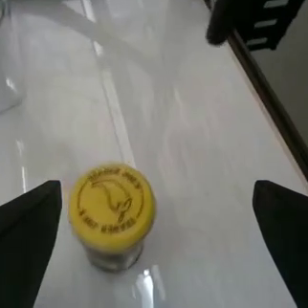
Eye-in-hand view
(1) Compared with the jaws, is the jar at pixel [112, 206] on the left or the right?
Solution: Left.
(2) Gripper-frame vertical error to the jar at pixel [112, 206]? Report lengths in cm.
Solution: 3.7 centimetres down.
